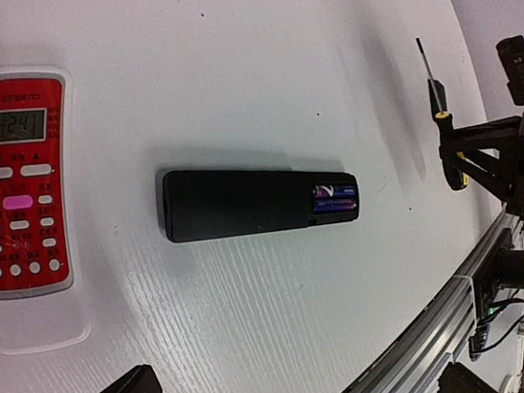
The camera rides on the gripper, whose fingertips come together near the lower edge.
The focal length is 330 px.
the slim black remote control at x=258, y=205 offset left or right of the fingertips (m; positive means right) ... -0.024
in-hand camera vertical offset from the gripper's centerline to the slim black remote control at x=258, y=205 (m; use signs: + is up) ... +0.012
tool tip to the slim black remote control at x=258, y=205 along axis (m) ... 0.117
